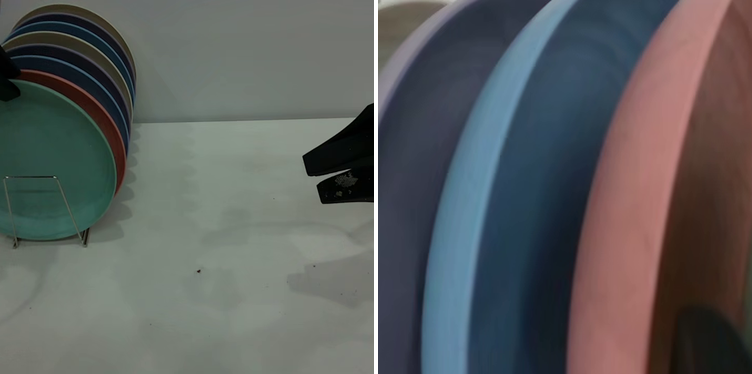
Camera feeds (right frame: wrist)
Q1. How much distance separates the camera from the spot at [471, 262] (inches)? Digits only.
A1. 5.6

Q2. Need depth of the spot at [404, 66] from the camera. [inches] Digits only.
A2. 7.0

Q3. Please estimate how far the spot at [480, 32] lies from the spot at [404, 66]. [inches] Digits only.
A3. 1.4

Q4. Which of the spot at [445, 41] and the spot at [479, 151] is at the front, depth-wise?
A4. spot at [479, 151]

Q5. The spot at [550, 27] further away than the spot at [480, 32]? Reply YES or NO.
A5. NO

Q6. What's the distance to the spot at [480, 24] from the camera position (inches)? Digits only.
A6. 8.0

